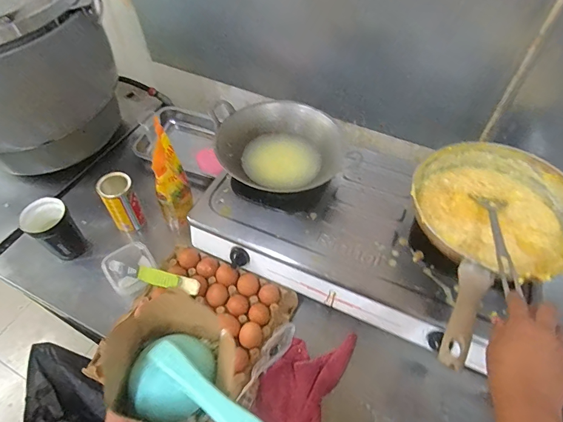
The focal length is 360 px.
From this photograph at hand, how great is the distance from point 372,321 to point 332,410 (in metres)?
0.18

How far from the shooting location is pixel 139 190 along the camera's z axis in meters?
1.03

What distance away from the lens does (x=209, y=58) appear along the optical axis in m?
1.32

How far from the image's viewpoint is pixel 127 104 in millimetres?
1224

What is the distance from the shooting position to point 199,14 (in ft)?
3.98

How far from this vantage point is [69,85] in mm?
853

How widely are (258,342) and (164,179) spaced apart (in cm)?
37.3

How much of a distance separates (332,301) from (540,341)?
381mm

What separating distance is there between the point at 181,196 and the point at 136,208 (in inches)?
4.91

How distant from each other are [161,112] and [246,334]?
0.74m

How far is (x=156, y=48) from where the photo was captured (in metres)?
1.33

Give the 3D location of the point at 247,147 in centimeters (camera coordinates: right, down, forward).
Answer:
(-8.0, -14.7, 83.9)

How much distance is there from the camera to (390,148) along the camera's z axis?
1.08 meters

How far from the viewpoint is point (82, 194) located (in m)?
0.97

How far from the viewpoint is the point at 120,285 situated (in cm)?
80.4

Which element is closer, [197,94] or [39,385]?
[39,385]

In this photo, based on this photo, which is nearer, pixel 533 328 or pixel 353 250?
pixel 533 328

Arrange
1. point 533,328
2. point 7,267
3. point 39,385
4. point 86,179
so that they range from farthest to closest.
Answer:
point 39,385, point 86,179, point 7,267, point 533,328

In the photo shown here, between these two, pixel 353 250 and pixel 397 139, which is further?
pixel 397 139

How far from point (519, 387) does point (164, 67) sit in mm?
1430

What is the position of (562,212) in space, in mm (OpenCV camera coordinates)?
(528, 3, 677)

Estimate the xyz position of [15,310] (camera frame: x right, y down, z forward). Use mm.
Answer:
(-1188, 446, 1611)

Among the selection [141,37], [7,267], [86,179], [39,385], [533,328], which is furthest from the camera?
[141,37]
